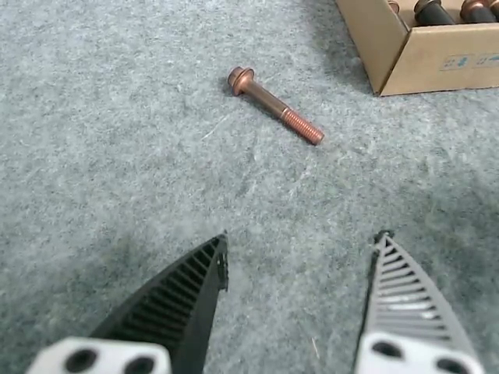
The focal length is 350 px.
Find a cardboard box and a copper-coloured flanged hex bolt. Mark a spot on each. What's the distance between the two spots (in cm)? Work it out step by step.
Cardboard box: at (429, 58), depth ≈ 22.1 cm
Copper-coloured flanged hex bolt: at (242, 82), depth ≈ 23.7 cm
Difference across the image ≈ 11.8 cm
Depth difference = 23.7 − 22.1 = 1.6 cm
Distance = √(difference across the image² + depth difference²) = √(11.8² + 1.6²) = 11.9 cm
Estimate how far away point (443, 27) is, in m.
0.204
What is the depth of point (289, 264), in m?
0.187
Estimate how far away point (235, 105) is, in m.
0.242
